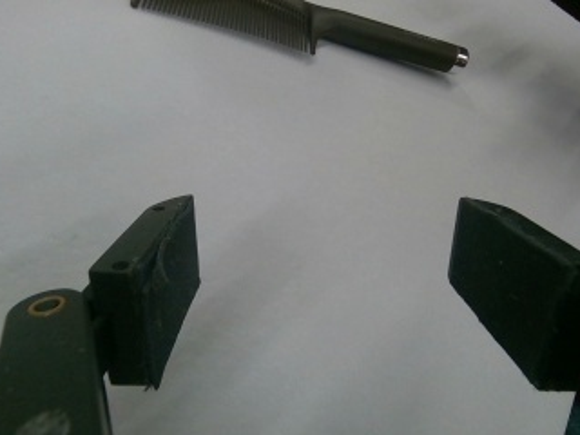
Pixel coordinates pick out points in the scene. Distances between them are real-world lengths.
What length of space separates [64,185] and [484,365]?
7.36 inches

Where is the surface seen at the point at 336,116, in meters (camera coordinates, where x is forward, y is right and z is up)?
(0.222, 0.026, 0.057)

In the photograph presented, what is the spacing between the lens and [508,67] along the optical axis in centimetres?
33.4

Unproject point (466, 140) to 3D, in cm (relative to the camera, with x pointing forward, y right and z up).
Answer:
(25.6, 11.4, 5.0)

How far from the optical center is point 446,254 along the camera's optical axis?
0.196 metres

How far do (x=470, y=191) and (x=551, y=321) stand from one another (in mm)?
166

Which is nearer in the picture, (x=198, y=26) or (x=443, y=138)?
(x=198, y=26)

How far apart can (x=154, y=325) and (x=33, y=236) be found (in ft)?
0.291

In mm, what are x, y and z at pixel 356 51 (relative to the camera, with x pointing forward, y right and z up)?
(263, 44, 111)

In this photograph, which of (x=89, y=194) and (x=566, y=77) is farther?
(x=566, y=77)

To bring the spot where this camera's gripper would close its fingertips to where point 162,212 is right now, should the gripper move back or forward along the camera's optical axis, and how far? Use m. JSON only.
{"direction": "back", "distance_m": 0.026}

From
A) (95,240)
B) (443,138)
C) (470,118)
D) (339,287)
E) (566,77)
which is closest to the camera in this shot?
(95,240)

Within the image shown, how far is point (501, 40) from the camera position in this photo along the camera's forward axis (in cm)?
35.7

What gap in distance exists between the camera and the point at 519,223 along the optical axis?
0.292 ft

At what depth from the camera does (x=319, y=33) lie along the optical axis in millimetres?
249

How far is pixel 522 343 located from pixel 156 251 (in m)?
0.077

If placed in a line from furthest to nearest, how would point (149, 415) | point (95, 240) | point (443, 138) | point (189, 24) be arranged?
point (443, 138) > point (189, 24) > point (95, 240) > point (149, 415)

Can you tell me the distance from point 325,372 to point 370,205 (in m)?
0.085

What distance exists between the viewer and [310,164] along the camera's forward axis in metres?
0.195

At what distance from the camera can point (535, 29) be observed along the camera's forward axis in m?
0.400

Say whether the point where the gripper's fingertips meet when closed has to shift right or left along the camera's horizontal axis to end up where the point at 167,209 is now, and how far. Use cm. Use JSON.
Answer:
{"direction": "left", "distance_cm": 3.6}

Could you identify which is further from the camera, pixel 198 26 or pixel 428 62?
pixel 428 62

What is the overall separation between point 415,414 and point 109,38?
21.6cm

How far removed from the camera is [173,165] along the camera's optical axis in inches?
6.52

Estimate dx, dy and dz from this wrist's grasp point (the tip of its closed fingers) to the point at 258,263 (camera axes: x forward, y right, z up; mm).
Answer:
(44, -21, -12)

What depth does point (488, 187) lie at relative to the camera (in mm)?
238

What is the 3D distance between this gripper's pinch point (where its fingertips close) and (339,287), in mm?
58
